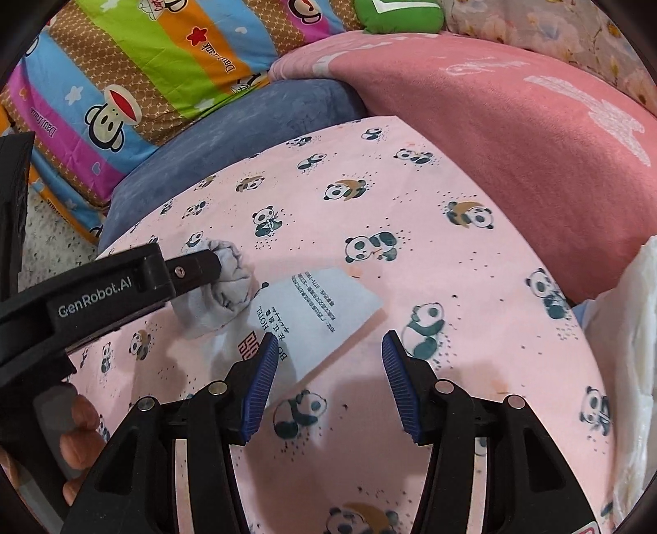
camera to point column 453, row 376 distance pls 0.108m
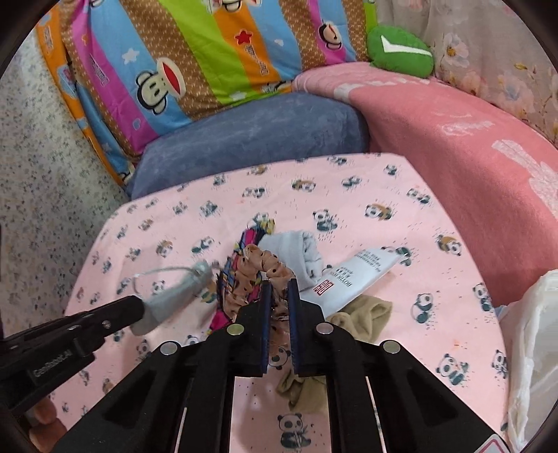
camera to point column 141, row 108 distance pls 0.575m
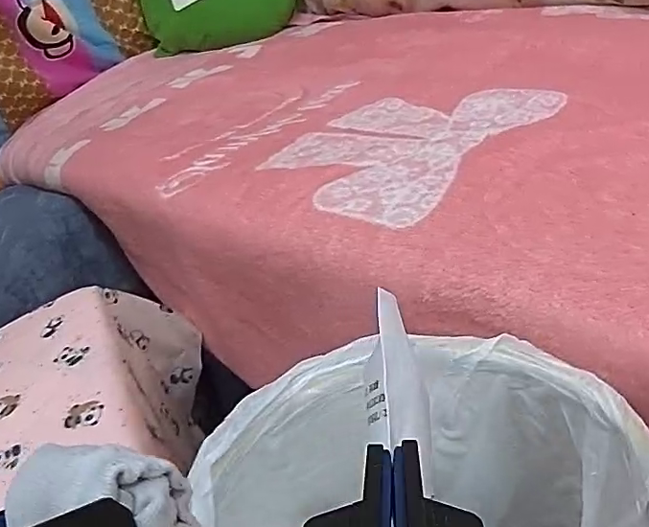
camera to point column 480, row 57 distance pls 0.706m
